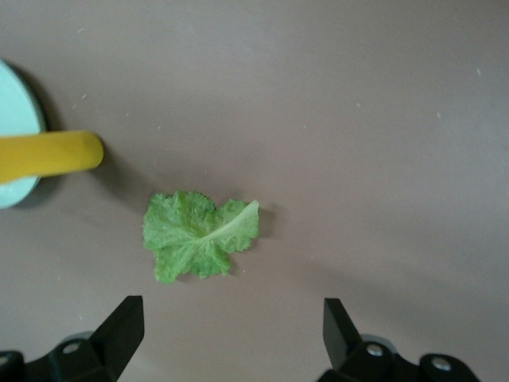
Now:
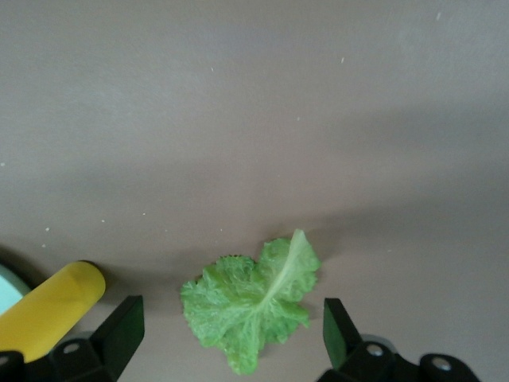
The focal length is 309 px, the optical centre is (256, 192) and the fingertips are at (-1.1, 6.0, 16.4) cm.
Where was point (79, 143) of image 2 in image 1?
[143, 49]
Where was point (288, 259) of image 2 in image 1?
[237, 216]
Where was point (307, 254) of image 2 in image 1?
[252, 222]
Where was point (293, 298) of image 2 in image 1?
[226, 248]
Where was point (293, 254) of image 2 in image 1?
[243, 215]
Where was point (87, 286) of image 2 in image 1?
[89, 153]
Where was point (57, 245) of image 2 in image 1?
[84, 112]
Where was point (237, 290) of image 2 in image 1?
[191, 220]
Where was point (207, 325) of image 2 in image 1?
[155, 232]
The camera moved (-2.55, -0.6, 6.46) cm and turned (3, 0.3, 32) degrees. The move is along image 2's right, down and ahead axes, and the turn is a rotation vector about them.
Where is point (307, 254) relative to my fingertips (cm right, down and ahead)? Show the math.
Same point in image 1: (252, 222)
Lens distortion: small
Corrected for the turn = (252, 222) rotated by (-3, -0.3, -32) degrees = (271, 236)
Parallax in x = 271 − 307 = -36 px
Pixels from centre = 271 − 256 = 15 px
Depth = (focal length × move right − pixels from centre × move ahead) ÷ parallax = (309 × (-2.55) − 15 × 6.46) ÷ (-36) = (-787.95 − 96.9) ÷ (-36) = -884.85 ÷ (-36) = 24.6 cm
Right of the camera = (x − centre x) × depth ÷ focal length = (307 − 256) × 24.6 ÷ 309 = 4.1 cm
Down from the camera = (y − centre y) × depth ÷ focal length = (254 − 192) × 24.6 ÷ 309 = 4.9 cm
From the fingertips = (right, down, depth) − fingertips = (4.1, 4.9, 24.6) − (-1.1, 6.0, 16.4) = (5.2, -1.1, 8.2) cm
Between the fingers? no
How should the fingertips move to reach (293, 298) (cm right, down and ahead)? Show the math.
Same point in image 1: (226, 248)
Lens distortion: small
Corrected for the turn = (226, 248) rotated by (-3, -0.3, -32) degrees = (263, 272)
Parallax in x = 263 − 293 = -30 px
Pixels from centre = 263 − 256 = 7 px
Depth = (focal length × move right − pixels from centre × move ahead) ÷ parallax = (309 × (-2.55) − 7 × 6.46) ÷ (-30) = (-787.95 − 45.22) ÷ (-30) = -833.17 ÷ (-30) = 27.8 cm
Right of the camera = (x − centre x) × depth ÷ focal length = (293 − 256) × 27.8 ÷ 309 = 3.3 cm
Down from the camera = (y − centre y) × depth ÷ focal length = (298 − 192) × 27.8 ÷ 309 = 9.5 cm
From the fingertips = (right, down, depth) − fingertips = (3.3, 9.5, 27.8) − (-1.1, 6.0, 16.4) = (4.4, 3.5, 11.4) cm
Between the fingers? no
